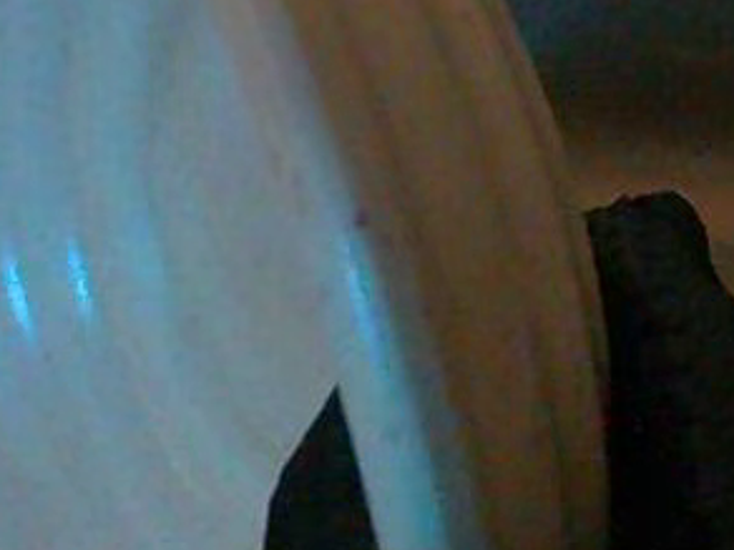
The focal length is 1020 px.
- Range to the spot at (x=49, y=312)? Use inches. No need to be exact.
- 7 in
- Range to the spot at (x=43, y=350)? Use inches. No need to be exact.
- 7 in
- Range to the spot at (x=240, y=340)? Use inches. No need to be exact.
- 6 in
- Range to the spot at (x=111, y=84)? Use inches. No need to be exact.
- 6 in
- Range to the spot at (x=152, y=405)? Use inches. No need to be exact.
- 7 in
- Range to the spot at (x=1, y=398)? Use inches. No need to be exact.
- 7 in
